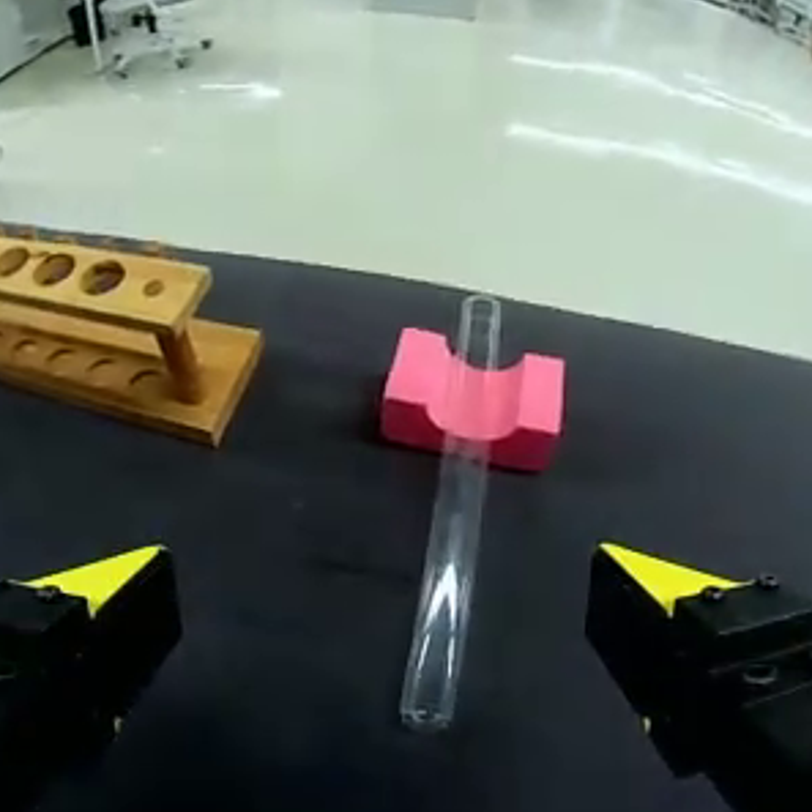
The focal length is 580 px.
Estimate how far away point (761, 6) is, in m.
4.402
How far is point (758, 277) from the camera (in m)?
1.757
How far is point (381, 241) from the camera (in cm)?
172.0
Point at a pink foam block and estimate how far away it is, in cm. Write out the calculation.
Location: (509, 411)
Opposite edges: (386, 382), (560, 419)
Size in pixels = √((560 - 386)² + (419 - 382)²) = 178 px
Actual size ≈ 7.8 cm
Depth = focal length · actual size / size in pixels = 580 · 7.8 / 178 = 25.4 cm
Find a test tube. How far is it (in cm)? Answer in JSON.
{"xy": [449, 564], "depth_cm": 23.6}
